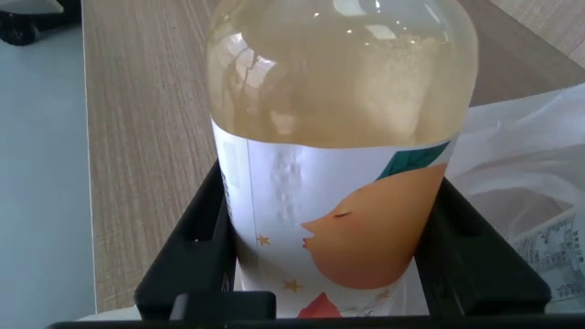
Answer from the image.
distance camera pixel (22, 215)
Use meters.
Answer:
0.807 meters
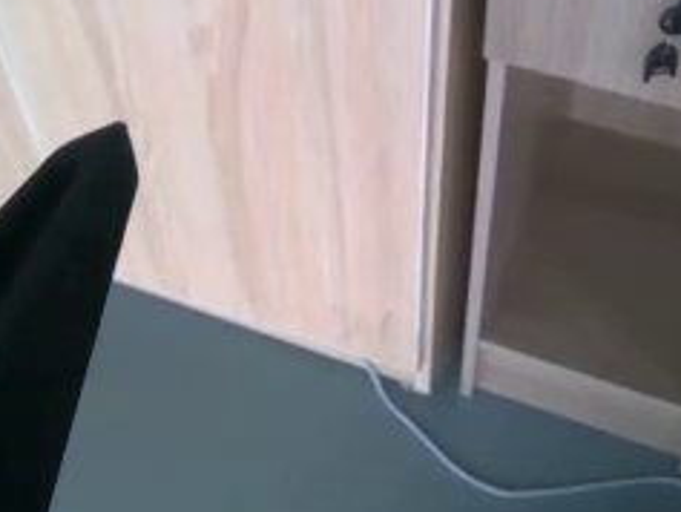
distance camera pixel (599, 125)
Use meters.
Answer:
1.125 meters
